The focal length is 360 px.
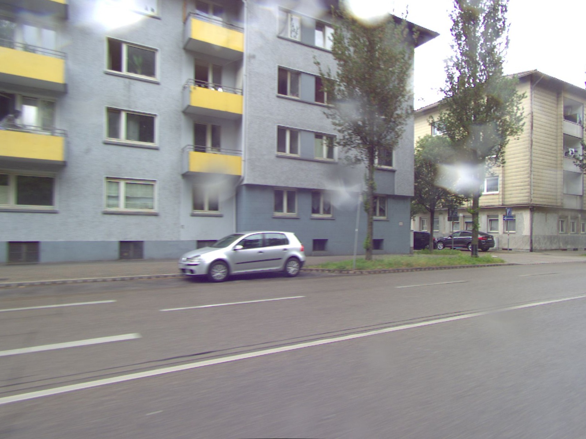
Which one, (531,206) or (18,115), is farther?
(531,206)

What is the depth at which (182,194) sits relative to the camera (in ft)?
51.7

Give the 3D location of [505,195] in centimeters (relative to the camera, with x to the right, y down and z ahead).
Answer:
(1705, -181, 2942)

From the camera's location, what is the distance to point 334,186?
18.4m

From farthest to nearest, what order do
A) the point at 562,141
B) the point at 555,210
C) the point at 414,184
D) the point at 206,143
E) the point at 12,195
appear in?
the point at 562,141 → the point at 555,210 → the point at 414,184 → the point at 206,143 → the point at 12,195

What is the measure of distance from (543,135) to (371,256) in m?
21.5

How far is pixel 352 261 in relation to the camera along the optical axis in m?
13.5

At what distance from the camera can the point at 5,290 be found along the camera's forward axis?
337 inches

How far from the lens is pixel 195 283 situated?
10.0 metres

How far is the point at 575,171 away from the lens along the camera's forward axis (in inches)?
1263

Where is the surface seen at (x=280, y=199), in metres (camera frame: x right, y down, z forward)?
(-0.61, -0.92, 17.64)

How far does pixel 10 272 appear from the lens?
34.4 ft

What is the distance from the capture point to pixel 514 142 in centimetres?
2898

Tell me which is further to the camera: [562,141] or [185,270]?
[562,141]

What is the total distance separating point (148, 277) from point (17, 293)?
346cm

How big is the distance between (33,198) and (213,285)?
27.8 ft

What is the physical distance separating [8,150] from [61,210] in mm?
2603

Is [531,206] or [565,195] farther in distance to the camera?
[565,195]

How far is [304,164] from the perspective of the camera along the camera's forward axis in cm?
1756

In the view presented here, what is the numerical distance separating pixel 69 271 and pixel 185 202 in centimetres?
577

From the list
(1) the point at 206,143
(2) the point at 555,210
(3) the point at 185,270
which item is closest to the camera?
(3) the point at 185,270

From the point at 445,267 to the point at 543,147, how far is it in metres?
21.1

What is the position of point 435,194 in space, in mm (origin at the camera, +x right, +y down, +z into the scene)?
(9643, -1655, 24775)
